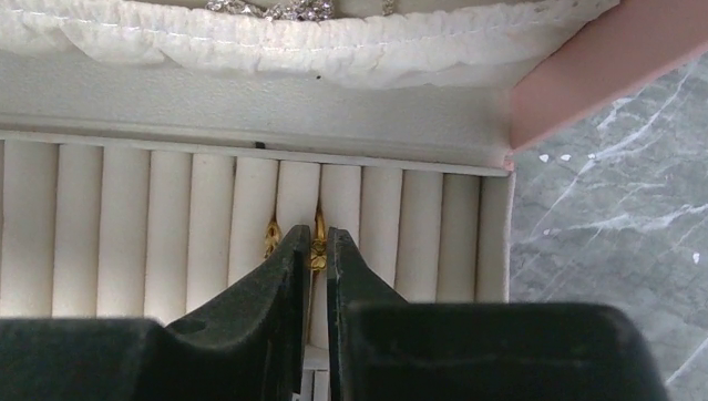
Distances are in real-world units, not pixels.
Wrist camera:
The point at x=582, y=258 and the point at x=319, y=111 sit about 165mm from each other.
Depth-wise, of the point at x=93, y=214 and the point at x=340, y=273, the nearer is the point at x=340, y=273.
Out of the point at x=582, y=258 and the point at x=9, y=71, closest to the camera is the point at x=9, y=71.
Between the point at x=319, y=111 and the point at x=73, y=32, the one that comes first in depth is the point at x=73, y=32.
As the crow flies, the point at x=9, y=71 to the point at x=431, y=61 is 111mm.
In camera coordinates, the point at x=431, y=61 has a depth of 102mm.
